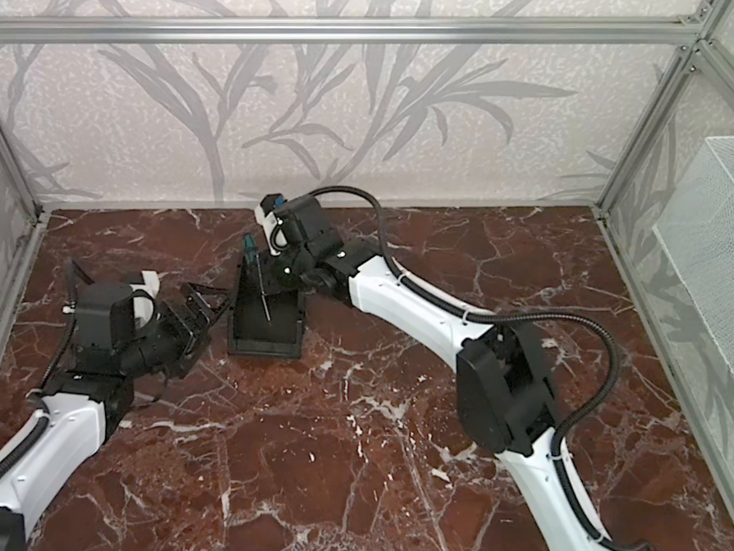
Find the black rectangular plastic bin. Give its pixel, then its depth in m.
(285, 346), 0.980 m
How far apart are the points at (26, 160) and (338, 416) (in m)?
0.776
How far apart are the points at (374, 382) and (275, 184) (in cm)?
45.1
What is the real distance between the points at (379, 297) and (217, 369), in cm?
39.5
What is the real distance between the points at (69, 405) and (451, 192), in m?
0.915
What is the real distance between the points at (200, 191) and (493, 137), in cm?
59.2
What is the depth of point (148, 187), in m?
1.247
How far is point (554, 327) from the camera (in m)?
1.060
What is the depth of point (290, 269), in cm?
86.3
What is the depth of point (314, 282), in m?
0.773
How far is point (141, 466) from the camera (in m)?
0.898
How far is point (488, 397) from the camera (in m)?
0.591
